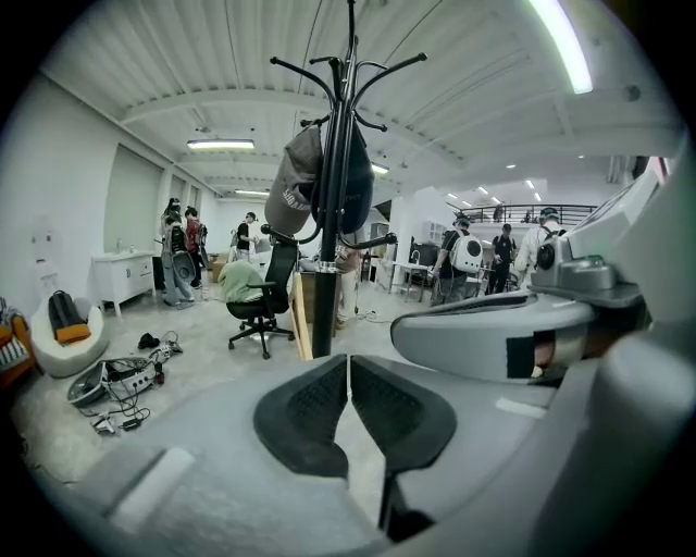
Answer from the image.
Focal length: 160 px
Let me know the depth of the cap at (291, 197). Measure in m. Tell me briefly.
The scene depth at the cap at (291, 197) is 0.34 m.
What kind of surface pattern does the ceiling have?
Parallel ridges or corrugations
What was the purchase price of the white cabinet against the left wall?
The purchase price of the cabinet cannot be determined from the photo.
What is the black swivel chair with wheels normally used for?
It is normally used for sitting, typically at a desk.
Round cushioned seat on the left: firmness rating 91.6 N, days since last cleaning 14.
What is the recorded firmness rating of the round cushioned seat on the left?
The recorded firmness rating of the seat is 91.6 N.
